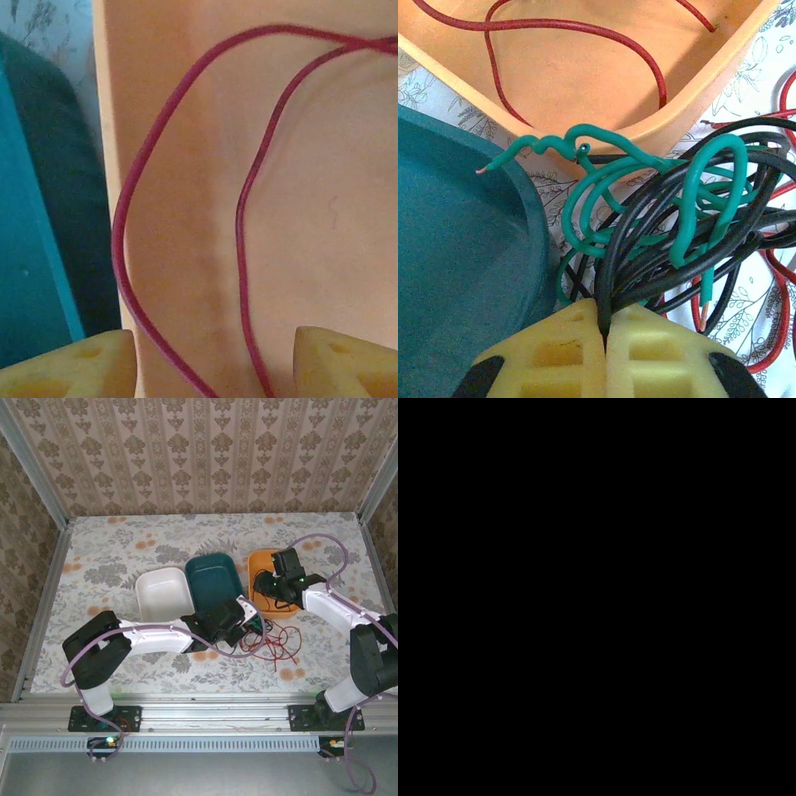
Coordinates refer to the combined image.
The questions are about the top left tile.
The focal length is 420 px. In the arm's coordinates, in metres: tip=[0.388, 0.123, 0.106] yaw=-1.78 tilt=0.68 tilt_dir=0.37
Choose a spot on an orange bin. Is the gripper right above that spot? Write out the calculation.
Orange bin: at (380, 202)
Spot straight below the gripper: (299, 297)
Offset right in the picture ≈ 0.033 m
Offset up in the picture ≈ 0.038 m
Picture right, in the arm's axes = (cos(yaw), sin(yaw)) = (cos(-1.78), sin(-1.78)) = (-0.208, -0.978)
Picture up, in the arm's axes = (-sin(yaw), cos(yaw)) = (0.978, -0.208)
Move = offset right × picture right + offset up × picture up = 0.033 × (-0.208, -0.978) + 0.038 × (0.978, -0.208) = (0.030, -0.040) m
Target = tip + move = (0.388, 0.123) + (0.030, -0.040) = (0.418, 0.083) m
Length of the move = √(0.030² + (-0.040)²) = 0.050 m
Lined up (within 0.02 m)? 0.050 ≥ 0.02, so no
